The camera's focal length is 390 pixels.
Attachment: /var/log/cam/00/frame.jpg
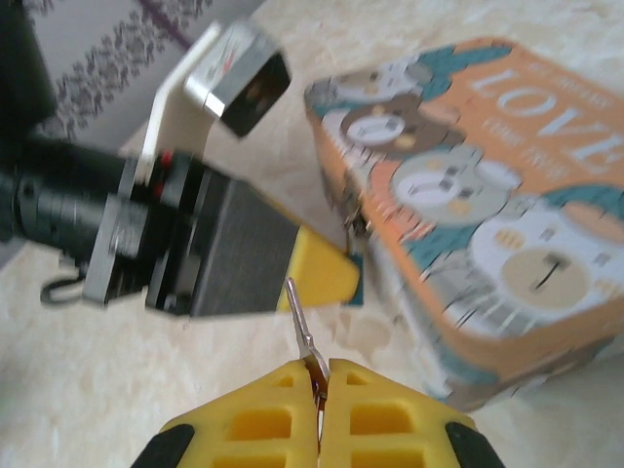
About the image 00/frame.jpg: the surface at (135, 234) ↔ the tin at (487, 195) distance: 5.1 inches
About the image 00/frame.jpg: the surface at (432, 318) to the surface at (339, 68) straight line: 14.3 inches
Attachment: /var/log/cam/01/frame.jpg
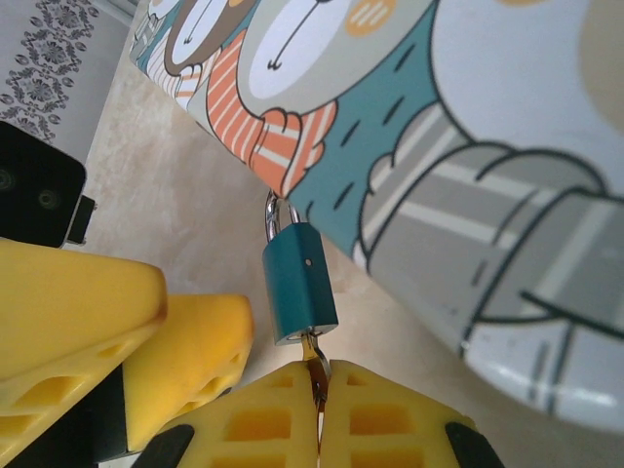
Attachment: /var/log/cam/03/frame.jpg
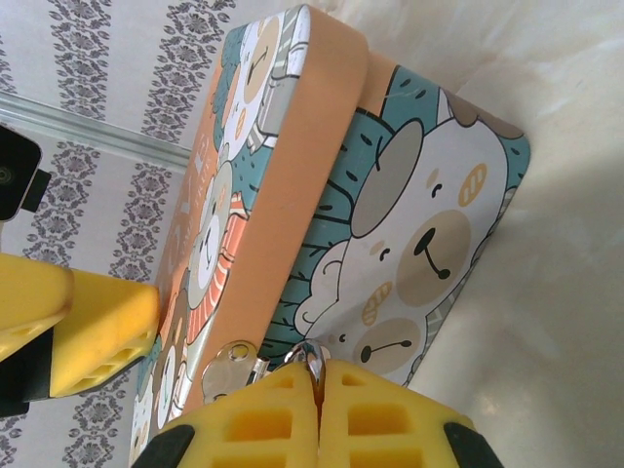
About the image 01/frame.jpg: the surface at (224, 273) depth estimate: 7.8 inches
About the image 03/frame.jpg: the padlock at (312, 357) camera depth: 3.6 inches
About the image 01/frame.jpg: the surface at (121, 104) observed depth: 17.9 inches
